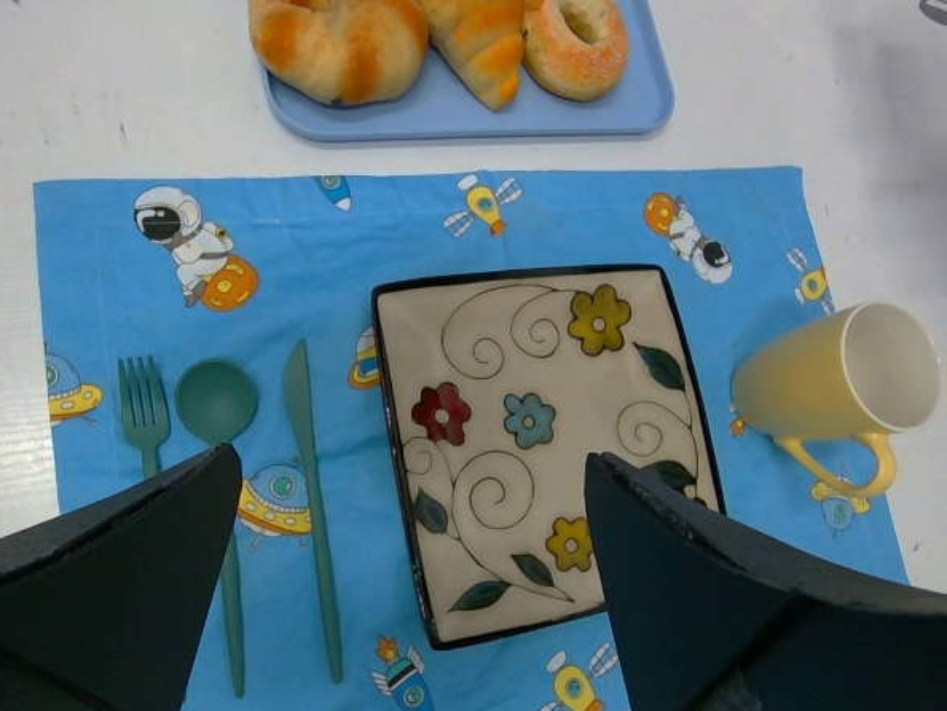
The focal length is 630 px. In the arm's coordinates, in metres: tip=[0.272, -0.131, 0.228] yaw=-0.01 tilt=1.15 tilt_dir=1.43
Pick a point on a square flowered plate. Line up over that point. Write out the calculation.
Square flowered plate: at (517, 373)
Where the gripper would land: (314, 506)
Error right in the image ≈ 0.119 m
Error up in the image ≈ 0.084 m
Image right, in the arm's axes = (cos(yaw), sin(yaw)) = (cos(-0.01), sin(-0.01)) = (1.000, -0.010)
Image up, in the arm's axes = (-sin(yaw), cos(yaw)) = (0.010, 1.000)
Move = error right × image right + error up × image up = 0.119 × (1.000, -0.010) + 0.084 × (0.010, 1.000) = (0.120, 0.083) m
New position = tip + move = (0.272, -0.131) + (0.120, 0.083) = (0.392, -0.048) m
Length of the move = √(0.120² + 0.083²) = 0.146 m
Lined up already (within 0.02 m)? 0.146 ≥ 0.02, so no
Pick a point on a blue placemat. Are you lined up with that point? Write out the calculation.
Blue placemat: at (297, 251)
Where the gripper would land: (314, 506)
Error right in the image ≈ -0.019 m
Error up in the image ≈ 0.149 m
Image right, in the arm's axes = (cos(yaw), sin(yaw)) = (cos(-0.01), sin(-0.01)) = (1.000, -0.010)
Image up, in the arm's axes = (-sin(yaw), cos(yaw)) = (0.010, 1.000)
Move = error right × image right + error up × image up = -0.019 × (1.000, -0.010) + 0.149 × (0.010, 1.000) = (-0.018, 0.149) m
New position = tip + move = (0.272, -0.131) + (-0.018, 0.149) = (0.254, 0.018) m
Length of the move = √((-0.018)² + 0.149²) = 0.150 m
Lined up (within 0.02 m)? 0.150 ≥ 0.02, so no
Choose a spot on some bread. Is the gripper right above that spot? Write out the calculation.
Bread: at (346, 51)
Where the gripper would land: (314, 506)
Error right in the image ≈ -0.004 m
Error up in the image ≈ 0.256 m
Image right, in the arm's axes = (cos(yaw), sin(yaw)) = (cos(-0.01), sin(-0.01)) = (1.000, -0.010)
Image up, in the arm's axes = (-sin(yaw), cos(yaw)) = (0.010, 1.000)
Move = error right × image right + error up × image up = -0.004 × (1.000, -0.010) + 0.256 × (0.010, 1.000) = (-0.001, 0.256) m
New position = tip + move = (0.272, -0.131) + (-0.001, 0.256) = (0.271, 0.125) m
Length of the move = √((-0.001)² + 0.256²) = 0.256 m
Lined up (within 0.02 m)? 0.256 ≥ 0.02, so no
